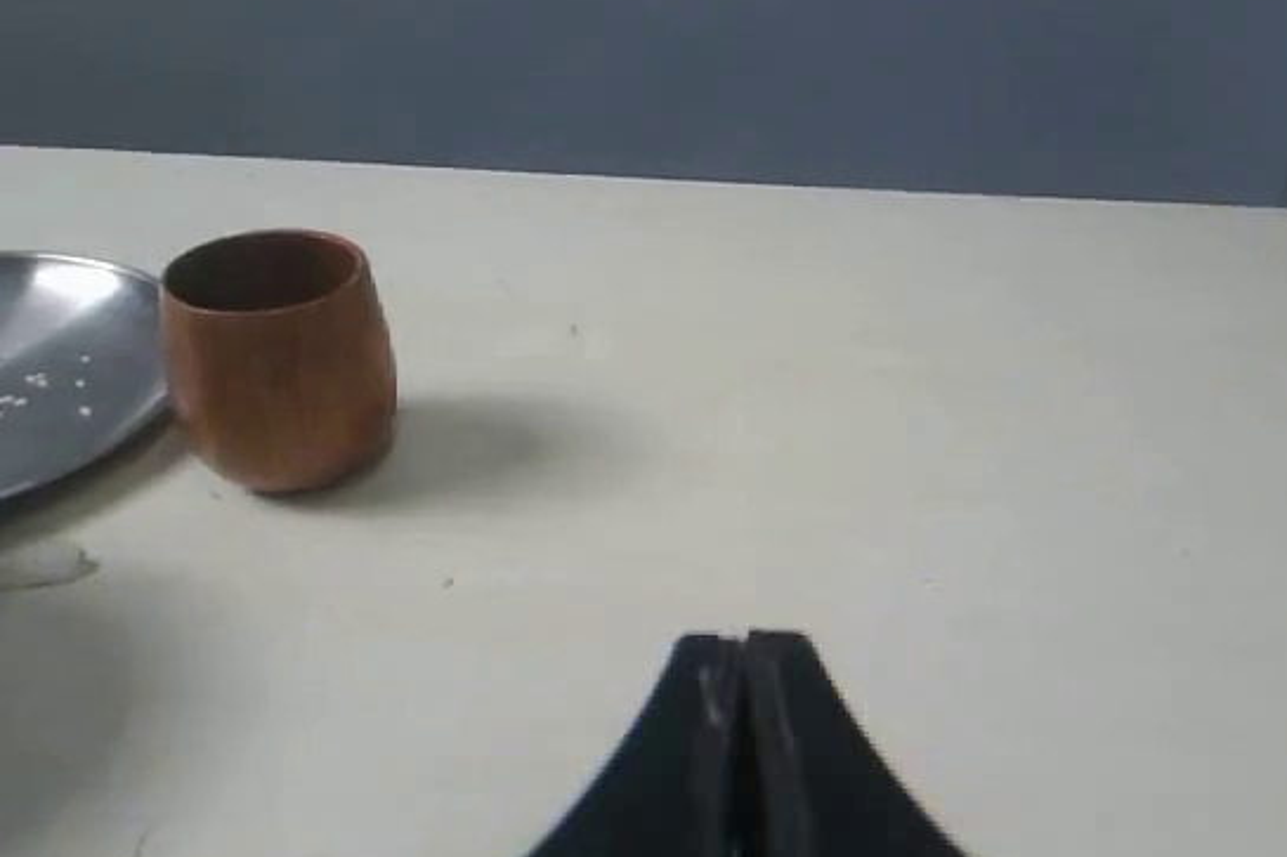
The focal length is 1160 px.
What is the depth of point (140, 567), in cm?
38.7
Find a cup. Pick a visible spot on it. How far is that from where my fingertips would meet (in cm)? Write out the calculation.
Where the fingertips would meet: at (747, 715), depth: about 12.0 cm
Cup: at (275, 360), depth: about 37.9 cm
Ahead = object depth - fingertip depth = 37.9 - 12.0 = 25.9 cm
Right of the fingertips: about -15.4 cm
Down from the fingertips: about -4.7 cm
Total distance = sqrt(ahead^2 + right^2 + down^2) = sqrt(25.9^2 + (-15.4)^2 + (-4.7)^2) = 30.5 cm
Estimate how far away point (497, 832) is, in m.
0.310
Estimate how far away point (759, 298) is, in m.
0.564
